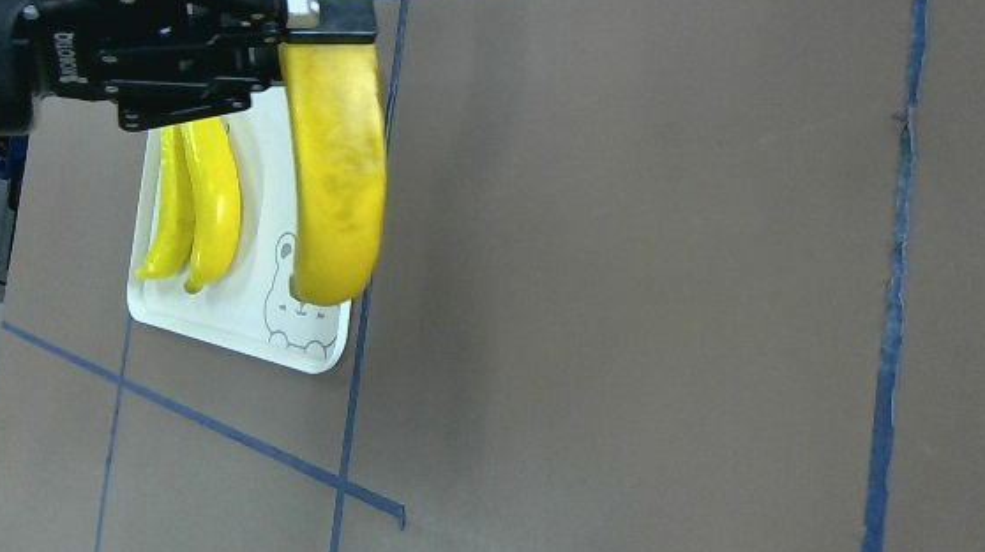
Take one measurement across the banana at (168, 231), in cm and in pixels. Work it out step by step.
Physical span ≈ 13.1 cm
Endpoints: (160, 277), (183, 151)
Span in pixels = √((183 − 160)² + (277 − 151)²) = 128 px
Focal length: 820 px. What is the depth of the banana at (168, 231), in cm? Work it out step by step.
Distance from the camera = focal length × physical span ÷ span in pixels = 820 × 13.1 ÷ 128 = 83.9 cm
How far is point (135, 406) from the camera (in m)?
0.869
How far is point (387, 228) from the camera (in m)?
0.645
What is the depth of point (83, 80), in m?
0.345
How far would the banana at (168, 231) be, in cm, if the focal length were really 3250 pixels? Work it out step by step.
Distance from the camera = focal length × physical span ÷ span in pixels = 3250 × 13.1 ÷ 128 = 332.6 cm
